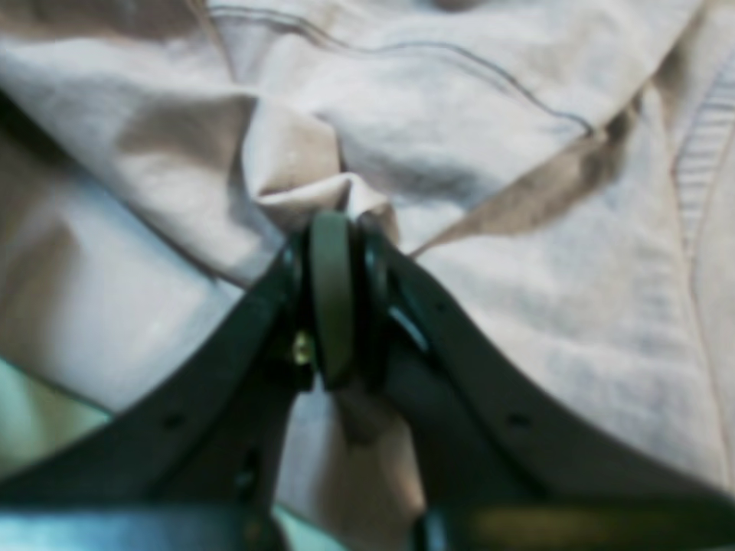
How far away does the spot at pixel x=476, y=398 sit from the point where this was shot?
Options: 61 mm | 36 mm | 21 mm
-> 61 mm
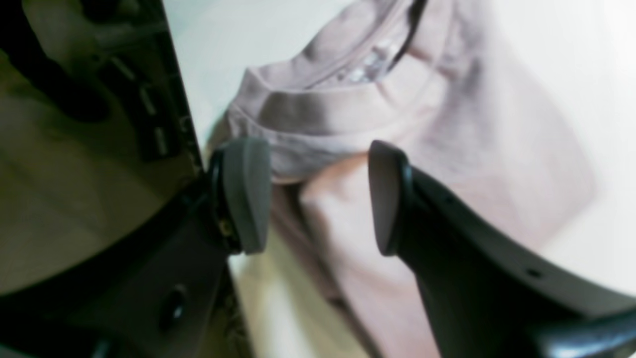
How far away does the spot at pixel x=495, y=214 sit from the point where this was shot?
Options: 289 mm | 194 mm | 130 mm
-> 194 mm
